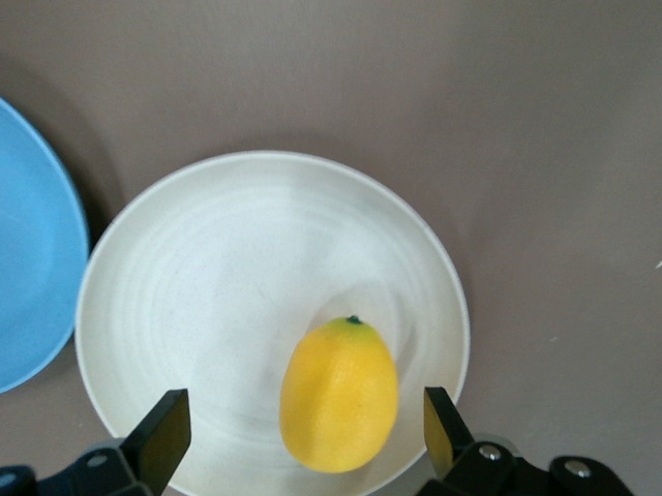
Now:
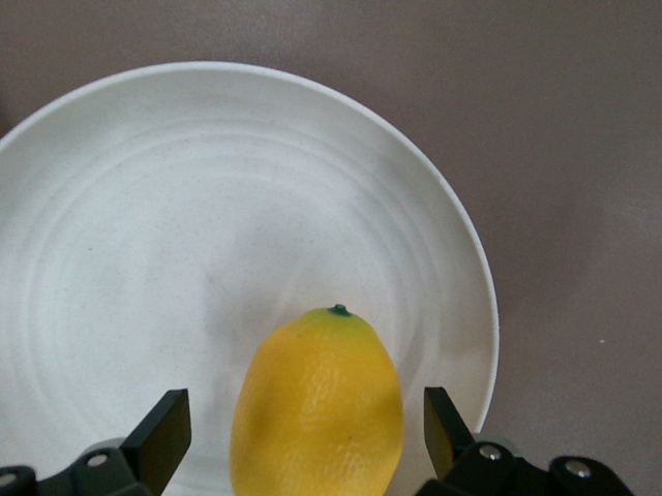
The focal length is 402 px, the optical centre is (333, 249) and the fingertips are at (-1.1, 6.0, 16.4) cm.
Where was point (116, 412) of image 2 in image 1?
[195, 386]
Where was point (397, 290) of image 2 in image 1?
[397, 301]
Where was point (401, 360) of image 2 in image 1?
[400, 351]
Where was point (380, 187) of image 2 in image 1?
[383, 229]
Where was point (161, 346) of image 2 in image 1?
[226, 340]
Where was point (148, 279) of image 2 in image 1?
[217, 293]
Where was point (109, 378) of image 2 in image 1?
[189, 362]
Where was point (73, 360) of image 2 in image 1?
[165, 349]
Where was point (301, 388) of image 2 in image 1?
[328, 373]
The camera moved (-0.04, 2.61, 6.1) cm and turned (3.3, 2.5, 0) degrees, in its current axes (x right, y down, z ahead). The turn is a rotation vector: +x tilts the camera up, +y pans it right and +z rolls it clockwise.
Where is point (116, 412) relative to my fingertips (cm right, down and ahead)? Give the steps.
Match in image 1: (195, 386)
Lens distortion: small
With the camera's turn undone = (195, 386) rotated by (-3.3, -2.5, 0) degrees = (172, 415)
Shift in x = 172 − 116 = 56 px
Pixels from centre = 172 − 333 = -161 px
Depth = (focal length × move right − pixels from centre × move ahead) ÷ shift = (402 × (-0.04) − (-161) × 6.1) ÷ 56 = (-16.08 − (-982.1)) ÷ 56 = 966.02 ÷ 56 = 17.3 cm
Right of the camera ≈ -9.5 cm
Down from the camera ≈ 7.1 cm
Offset = (right, down, depth) − fingertips = (-9.5, 7.1, 17.3) − (-1.1, 6.0, 16.4) = (-8.4, 1.1, 0.9) cm
Between the fingers? no
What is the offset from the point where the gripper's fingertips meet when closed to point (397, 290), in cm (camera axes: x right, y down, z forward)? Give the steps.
Match in image 1: (397, 301)
Lens distortion: small
With the camera's turn undone = (397, 301) rotated by (-3.3, -2.5, 0) degrees = (380, 324)
Shift in y = 324 − 290 = 34 px
Pixels from centre = 324 − 249 = 75 px
Depth = (focal length × move down − pixels from centre × move ahead) ÷ shift = (402 × 2.61 − 75 × 6.1) ÷ 34 = (1049.22 − 457.5) ÷ 34 = 591.72 ÷ 34 = 17.4 cm
Right of the camera = (x − centre x) × depth ÷ focal length = (397 − 333) × 17.4 ÷ 402 = 2.8 cm
Down from the camera = (y − centre y) × depth ÷ focal length = (290 − 249) × 17.4 ÷ 402 = 1.8 cm
Offset = (right, down, depth) − fingertips = (2.8, 1.8, 17.4) − (-1.1, 6.0, 16.4) = (3.9, -4.2, 1.0) cm
Between the fingers? no
